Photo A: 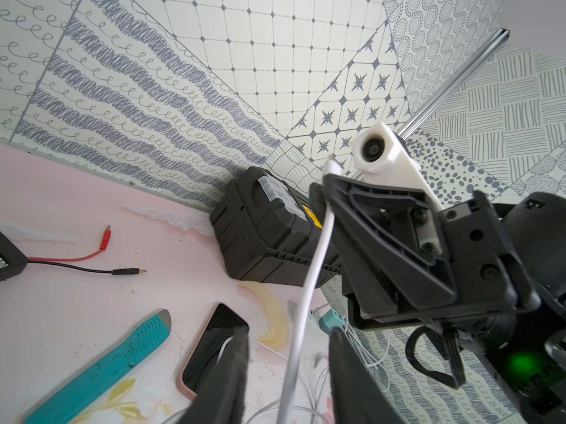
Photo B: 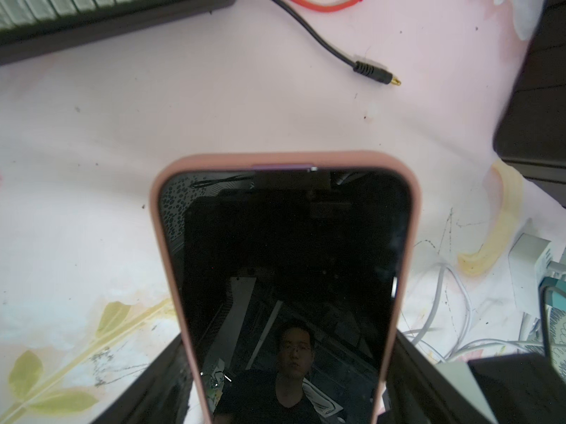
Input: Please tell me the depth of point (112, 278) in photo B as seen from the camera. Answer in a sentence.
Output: Point (112, 278) in photo B lies at roughly 137 mm from the camera.
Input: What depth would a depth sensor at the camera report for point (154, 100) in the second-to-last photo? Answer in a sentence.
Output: Along the camera's viewing axis, point (154, 100) in the second-to-last photo is 427 mm out.
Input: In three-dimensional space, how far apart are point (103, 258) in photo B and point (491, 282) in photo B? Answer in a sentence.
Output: Measured point to point, point (103, 258) in photo B and point (491, 282) in photo B are 473 mm apart.
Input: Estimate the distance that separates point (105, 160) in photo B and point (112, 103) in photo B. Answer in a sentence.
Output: A straight line from point (105, 160) in photo B to point (112, 103) in photo B would be 27 mm long.
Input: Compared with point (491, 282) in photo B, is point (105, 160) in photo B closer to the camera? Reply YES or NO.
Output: YES
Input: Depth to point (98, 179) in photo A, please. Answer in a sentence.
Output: The camera is separated from point (98, 179) in photo A by 431 mm.
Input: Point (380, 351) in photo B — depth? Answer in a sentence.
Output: From the lens, point (380, 351) in photo B is about 80 mm away.
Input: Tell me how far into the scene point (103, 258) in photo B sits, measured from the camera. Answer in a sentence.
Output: The scene depth at point (103, 258) in photo B is 133 mm.
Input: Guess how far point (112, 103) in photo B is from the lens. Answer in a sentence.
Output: The depth of point (112, 103) in photo B is 118 mm.
